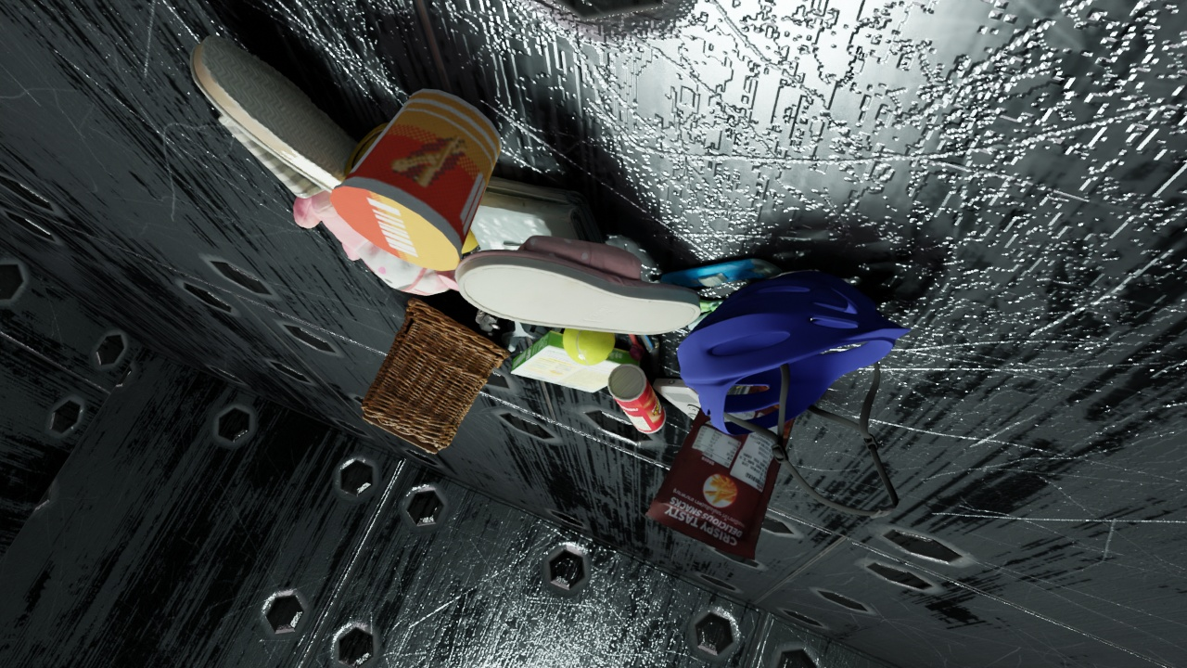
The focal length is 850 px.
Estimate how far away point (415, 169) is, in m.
0.708
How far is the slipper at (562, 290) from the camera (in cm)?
82.4
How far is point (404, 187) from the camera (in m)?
0.847
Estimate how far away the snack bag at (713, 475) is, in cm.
102.2
